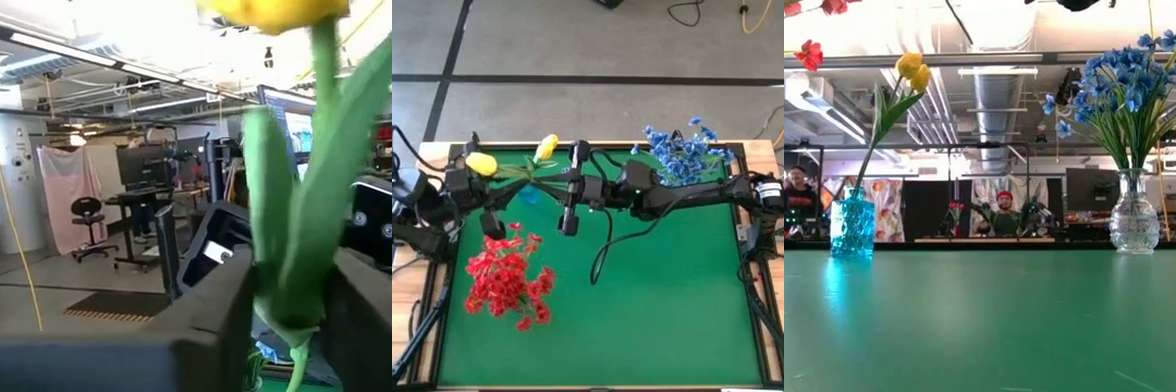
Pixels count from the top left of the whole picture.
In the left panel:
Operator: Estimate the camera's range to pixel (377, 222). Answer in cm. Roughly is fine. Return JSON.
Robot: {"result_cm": 19}
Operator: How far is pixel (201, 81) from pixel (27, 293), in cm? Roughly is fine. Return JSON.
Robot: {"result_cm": 347}
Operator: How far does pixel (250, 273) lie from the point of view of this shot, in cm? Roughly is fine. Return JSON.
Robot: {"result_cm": 9}
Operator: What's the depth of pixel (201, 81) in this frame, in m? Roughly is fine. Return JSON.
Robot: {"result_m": 5.12}
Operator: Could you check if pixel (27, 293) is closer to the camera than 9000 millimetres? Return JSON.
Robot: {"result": true}
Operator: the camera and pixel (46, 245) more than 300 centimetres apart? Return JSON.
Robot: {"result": true}
